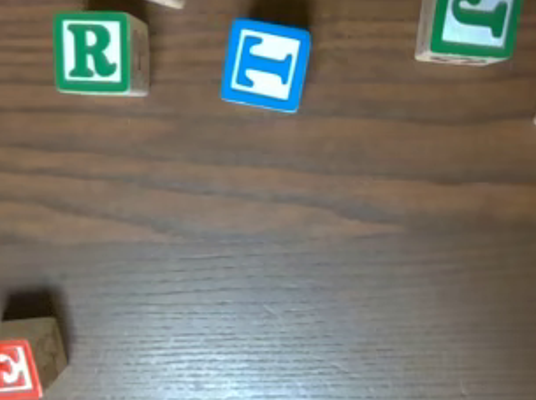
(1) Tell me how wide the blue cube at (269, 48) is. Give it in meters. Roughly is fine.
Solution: About 0.03 meters
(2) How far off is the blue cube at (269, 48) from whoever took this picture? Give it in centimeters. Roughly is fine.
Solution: About 21 centimeters
